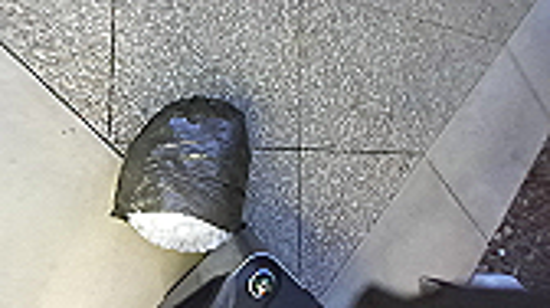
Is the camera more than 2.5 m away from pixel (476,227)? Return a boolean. false
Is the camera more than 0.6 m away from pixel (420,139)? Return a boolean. true
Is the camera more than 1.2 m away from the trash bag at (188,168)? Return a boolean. false
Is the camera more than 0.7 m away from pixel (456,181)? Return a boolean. true
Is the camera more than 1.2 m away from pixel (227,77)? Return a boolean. false
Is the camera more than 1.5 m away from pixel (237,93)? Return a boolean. false
